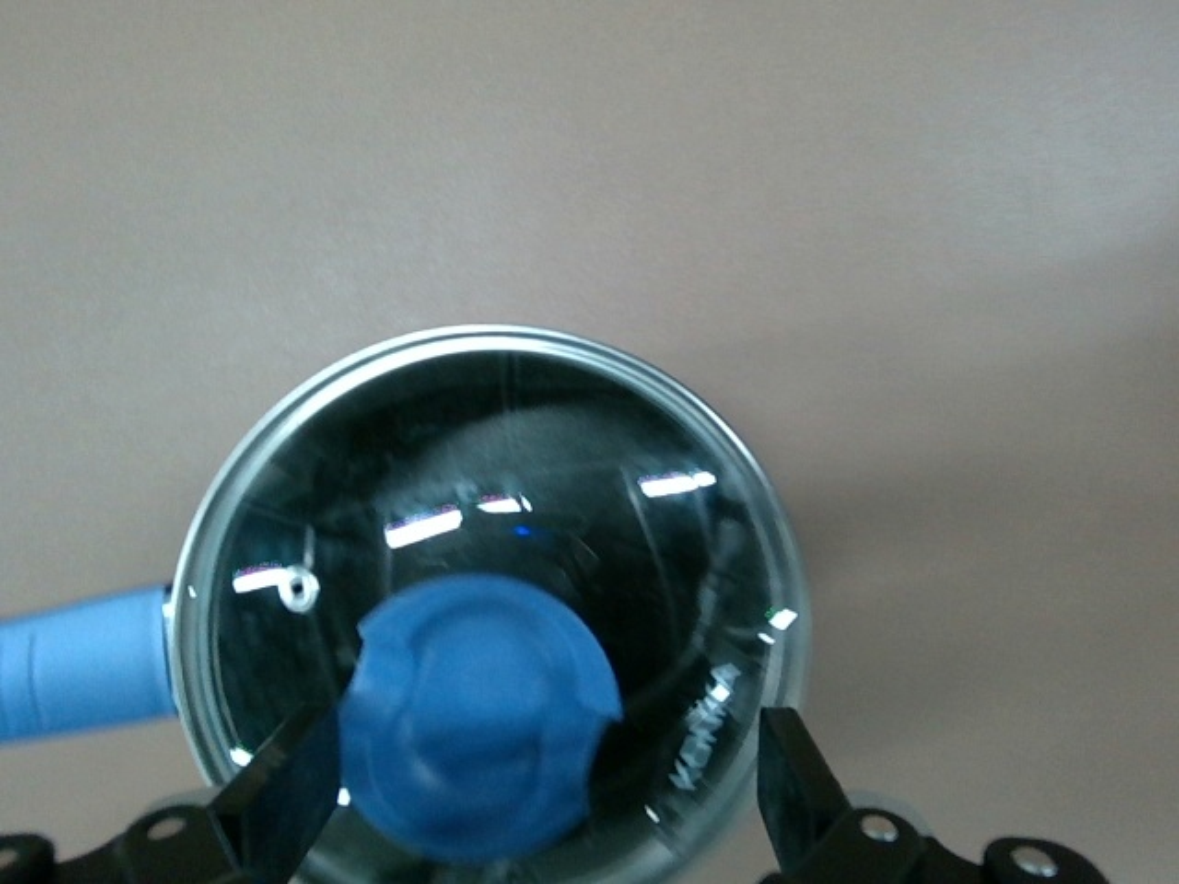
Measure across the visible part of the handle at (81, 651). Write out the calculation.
Actual span ≈ 3.3 cm
Edge pixels: (74, 607), (93, 727)
Apparent span = √((93 − 74)² + (727 − 607)²) = 121 px
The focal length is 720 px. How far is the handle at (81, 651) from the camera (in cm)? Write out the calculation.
Depth = focal length × actual span / apparent span = 720 × 3.3 / 121 = 19.6 cm
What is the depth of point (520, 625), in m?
0.152
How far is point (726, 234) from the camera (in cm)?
27.9
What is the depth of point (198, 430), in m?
0.272
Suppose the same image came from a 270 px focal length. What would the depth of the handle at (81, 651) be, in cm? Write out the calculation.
Depth = focal length × actual span / apparent span = 270 × 3.3 / 121 = 7.4 cm
